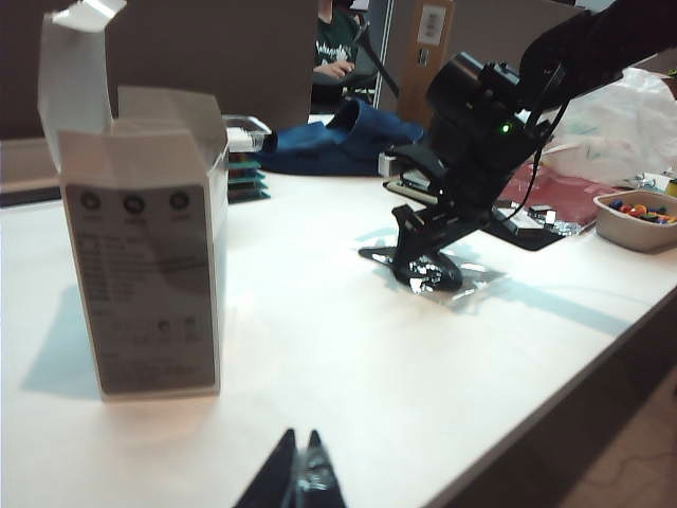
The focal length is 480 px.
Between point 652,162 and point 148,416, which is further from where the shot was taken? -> point 652,162
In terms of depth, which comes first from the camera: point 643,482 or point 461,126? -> point 461,126
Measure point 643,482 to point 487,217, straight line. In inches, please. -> 41.8
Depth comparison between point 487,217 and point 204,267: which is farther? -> point 487,217
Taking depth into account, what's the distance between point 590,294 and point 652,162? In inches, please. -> 21.2
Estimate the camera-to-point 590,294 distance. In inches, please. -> 22.1
